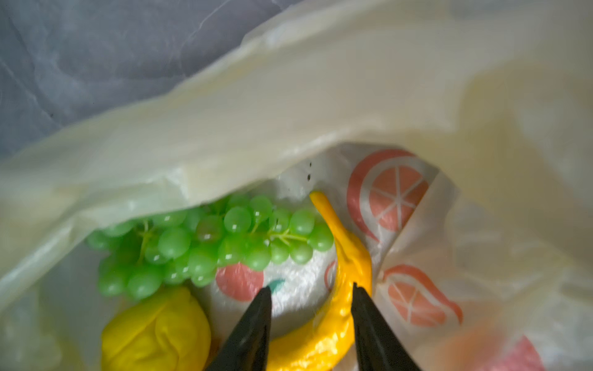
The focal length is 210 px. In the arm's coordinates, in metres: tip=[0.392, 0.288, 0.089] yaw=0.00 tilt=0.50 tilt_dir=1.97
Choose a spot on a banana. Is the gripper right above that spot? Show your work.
Banana: at (349, 257)
Spot straight below the gripper: (322, 253)
Gap right in the picture ≈ 0.020 m
Gap up in the picture ≈ 0.001 m
Picture right, in the arm's axes = (cos(yaw), sin(yaw)) = (cos(0.00), sin(0.00)) = (1.000, 0.000)
Picture up, in the arm's axes = (-sin(yaw), cos(yaw)) = (0.000, 1.000)
Move = gap right × picture right + gap up × picture up = 0.020 × (1.000, 0.000) + 0.001 × (0.000, 1.000) = (0.020, 0.001) m
New position = tip + move = (0.392, 0.288) + (0.020, 0.001) = (0.412, 0.289) m
Length of the move = √(0.020² + 0.001²) = 0.02002 m
Lined up (within 0.02 m)? 0.02002 ≥ 0.02, so no
